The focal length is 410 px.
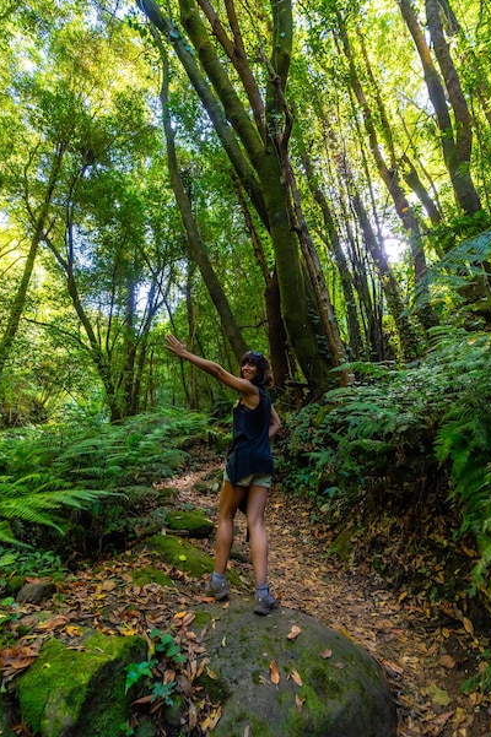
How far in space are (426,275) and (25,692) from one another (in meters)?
3.79

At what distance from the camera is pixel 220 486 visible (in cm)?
710

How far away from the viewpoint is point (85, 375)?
13.6 metres

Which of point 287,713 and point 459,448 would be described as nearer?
point 287,713

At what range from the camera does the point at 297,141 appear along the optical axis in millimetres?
8079

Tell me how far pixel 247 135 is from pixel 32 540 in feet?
24.8

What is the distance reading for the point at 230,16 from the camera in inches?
283

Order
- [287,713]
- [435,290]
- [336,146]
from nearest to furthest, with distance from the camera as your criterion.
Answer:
[287,713], [435,290], [336,146]

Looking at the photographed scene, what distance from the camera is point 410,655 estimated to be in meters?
3.13

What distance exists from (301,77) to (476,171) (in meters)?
4.42

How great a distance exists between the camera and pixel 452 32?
893 centimetres

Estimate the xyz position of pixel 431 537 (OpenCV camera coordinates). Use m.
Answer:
(1.71, 1.55, 3.74)

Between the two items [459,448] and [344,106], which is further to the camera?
[344,106]

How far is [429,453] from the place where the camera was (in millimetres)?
3833

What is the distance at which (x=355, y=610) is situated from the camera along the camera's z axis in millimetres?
3723

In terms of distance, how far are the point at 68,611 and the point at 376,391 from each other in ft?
11.2

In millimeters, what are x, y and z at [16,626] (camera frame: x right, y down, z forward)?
(-1322, 1489, 2387)

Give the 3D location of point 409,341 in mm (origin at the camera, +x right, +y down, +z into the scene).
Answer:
(3211, -530, 7958)

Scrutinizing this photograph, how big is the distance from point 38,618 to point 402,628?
110 inches

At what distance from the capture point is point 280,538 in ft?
17.3

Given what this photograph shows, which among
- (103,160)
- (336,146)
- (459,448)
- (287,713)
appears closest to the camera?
(287,713)

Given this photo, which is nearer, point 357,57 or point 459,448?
point 459,448

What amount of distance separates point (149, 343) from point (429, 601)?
14477 millimetres
